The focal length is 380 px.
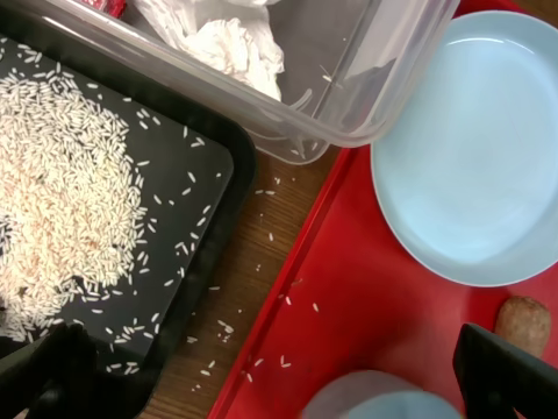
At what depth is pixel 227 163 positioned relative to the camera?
0.799 feet

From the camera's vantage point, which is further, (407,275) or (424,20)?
(407,275)

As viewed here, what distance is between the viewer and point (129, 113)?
23.0cm

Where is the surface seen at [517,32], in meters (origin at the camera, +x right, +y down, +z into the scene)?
(0.163, -0.121, 0.257)

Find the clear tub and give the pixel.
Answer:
(369, 80)

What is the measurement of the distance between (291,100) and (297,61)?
2.6cm

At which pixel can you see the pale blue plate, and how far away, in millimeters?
(489, 139), 274 millimeters

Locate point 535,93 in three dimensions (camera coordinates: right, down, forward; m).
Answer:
(0.187, -0.084, 0.274)

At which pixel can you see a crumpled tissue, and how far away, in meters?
(216,42), 0.217 meters

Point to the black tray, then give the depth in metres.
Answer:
(193,175), 0.240 metres

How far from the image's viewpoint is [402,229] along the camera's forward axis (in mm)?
262

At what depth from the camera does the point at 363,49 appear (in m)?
0.23

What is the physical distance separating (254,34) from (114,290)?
17.9 centimetres

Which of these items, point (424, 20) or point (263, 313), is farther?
point (263, 313)

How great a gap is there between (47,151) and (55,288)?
83mm

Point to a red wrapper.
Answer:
[112,6]

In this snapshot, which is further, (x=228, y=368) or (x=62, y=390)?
(x=228, y=368)

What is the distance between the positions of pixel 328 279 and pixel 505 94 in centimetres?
18.5

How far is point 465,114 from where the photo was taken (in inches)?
10.59

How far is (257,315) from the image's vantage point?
25.7 cm

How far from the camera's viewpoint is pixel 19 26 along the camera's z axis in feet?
0.67

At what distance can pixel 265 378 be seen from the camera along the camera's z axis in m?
0.26
